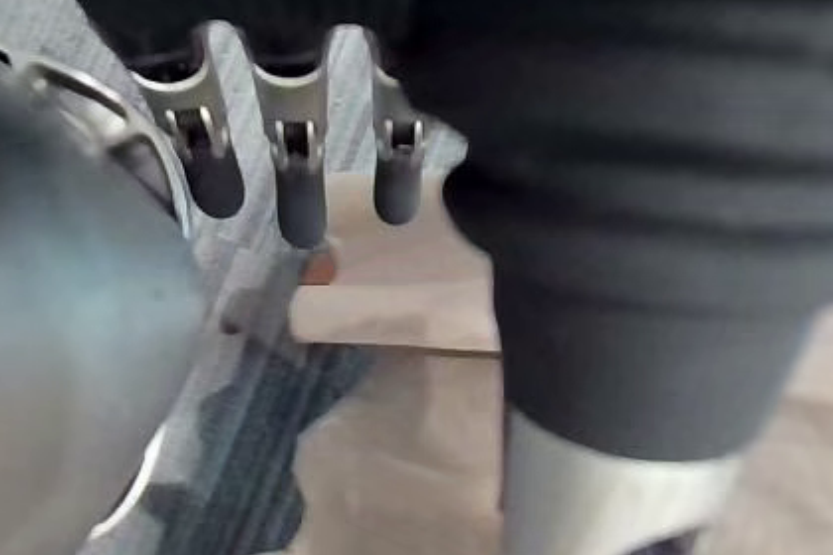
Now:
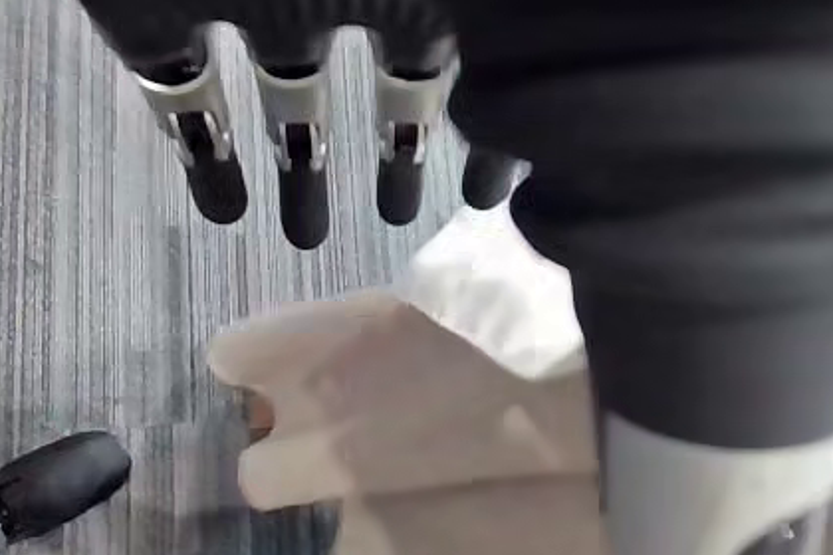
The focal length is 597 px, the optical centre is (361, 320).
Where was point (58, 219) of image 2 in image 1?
out of view
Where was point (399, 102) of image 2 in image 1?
on the gripper
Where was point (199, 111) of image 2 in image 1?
on the gripper
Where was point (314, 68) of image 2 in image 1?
on the gripper
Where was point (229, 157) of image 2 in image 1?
on the gripper
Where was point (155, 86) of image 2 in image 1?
on the gripper
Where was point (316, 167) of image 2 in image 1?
on the gripper
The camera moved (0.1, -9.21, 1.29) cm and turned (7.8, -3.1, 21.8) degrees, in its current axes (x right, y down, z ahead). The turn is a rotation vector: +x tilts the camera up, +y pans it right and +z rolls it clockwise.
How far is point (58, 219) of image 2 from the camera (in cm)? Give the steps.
Same point in image 1: out of view, so can't triangulate
Depth ~ 59.8 cm
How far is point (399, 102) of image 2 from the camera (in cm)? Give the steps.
Same point in image 1: it moves with the camera, so can't triangulate
Depth ~ 14.1 cm
